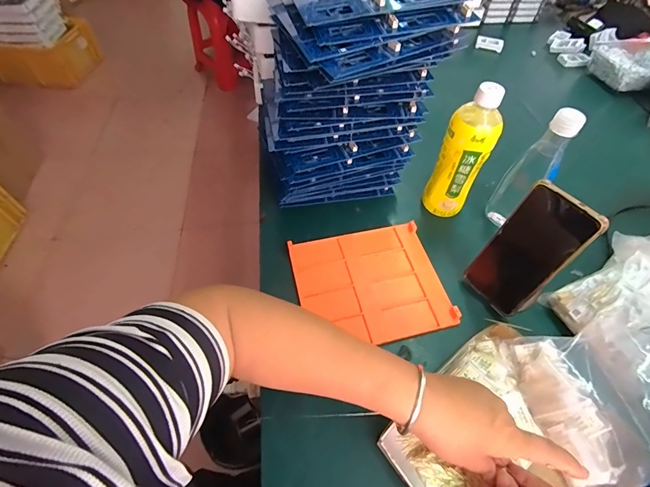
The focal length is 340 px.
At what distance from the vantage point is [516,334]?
0.410 metres

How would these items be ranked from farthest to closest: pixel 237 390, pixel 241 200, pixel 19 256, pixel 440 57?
pixel 19 256 > pixel 241 200 > pixel 237 390 > pixel 440 57

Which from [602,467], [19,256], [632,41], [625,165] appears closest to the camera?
[602,467]

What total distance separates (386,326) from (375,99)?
0.963 feet

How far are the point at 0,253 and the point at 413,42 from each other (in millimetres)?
1732

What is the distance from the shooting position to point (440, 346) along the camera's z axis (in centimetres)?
43.2

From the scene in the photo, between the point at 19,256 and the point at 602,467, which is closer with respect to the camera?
the point at 602,467

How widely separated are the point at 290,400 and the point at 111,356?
0.218 meters

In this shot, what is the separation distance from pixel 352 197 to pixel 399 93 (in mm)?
187

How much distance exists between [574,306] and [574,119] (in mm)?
232

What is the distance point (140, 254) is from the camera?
1788mm

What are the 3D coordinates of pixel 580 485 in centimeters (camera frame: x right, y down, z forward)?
(24.9, 23.6, 33.4)

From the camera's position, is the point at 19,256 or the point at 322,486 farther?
the point at 19,256

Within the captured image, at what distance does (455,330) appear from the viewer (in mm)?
442

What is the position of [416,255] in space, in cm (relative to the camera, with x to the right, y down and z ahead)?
(13.7, 1.8, 50.3)

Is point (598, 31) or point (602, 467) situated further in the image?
point (598, 31)

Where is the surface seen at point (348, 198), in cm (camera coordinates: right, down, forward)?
(4.0, -7.6, 56.6)

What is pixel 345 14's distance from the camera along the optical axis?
0.374m

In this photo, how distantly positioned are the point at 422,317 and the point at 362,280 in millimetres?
93

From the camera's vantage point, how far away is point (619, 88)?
29.10 inches

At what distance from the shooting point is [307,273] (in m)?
0.480

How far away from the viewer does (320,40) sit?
372mm

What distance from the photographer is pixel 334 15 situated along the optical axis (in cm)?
37.3
